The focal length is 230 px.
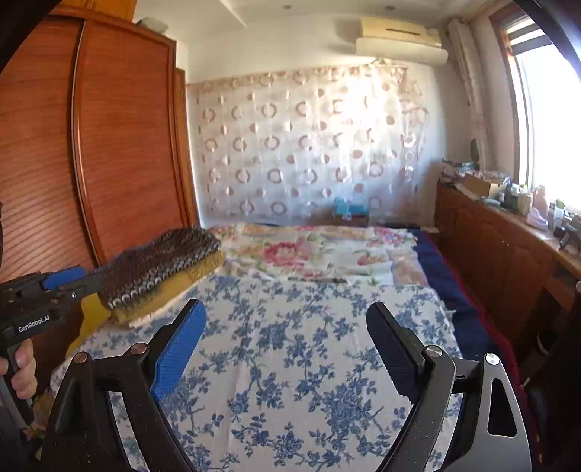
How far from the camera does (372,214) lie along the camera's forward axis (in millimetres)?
2047

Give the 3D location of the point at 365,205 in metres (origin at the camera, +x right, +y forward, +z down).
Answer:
(0.701, 2.039, -0.281)

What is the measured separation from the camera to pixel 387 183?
1918mm

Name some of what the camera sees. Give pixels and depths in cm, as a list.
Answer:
- rumpled floral quilt [322, 250]: 122.1 cm
- bed sheet [292, 365]: 29.6 cm

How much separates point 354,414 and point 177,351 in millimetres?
253

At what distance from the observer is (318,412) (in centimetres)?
22.2

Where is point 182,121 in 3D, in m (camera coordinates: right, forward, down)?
(-1.067, 1.886, -1.141)

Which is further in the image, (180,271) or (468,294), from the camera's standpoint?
(468,294)

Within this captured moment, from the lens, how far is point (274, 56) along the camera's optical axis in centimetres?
165.2

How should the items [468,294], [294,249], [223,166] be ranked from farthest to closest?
[223,166] > [294,249] > [468,294]

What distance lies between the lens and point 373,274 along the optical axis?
3.154 ft

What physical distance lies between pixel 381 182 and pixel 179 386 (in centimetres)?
207.7

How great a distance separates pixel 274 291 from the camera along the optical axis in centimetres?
46.6

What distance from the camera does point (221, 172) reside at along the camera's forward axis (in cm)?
216.0

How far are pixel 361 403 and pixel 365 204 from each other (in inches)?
77.89

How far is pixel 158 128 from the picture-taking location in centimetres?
103.0

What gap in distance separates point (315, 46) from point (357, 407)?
2.376 metres

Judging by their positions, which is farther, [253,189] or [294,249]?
[253,189]
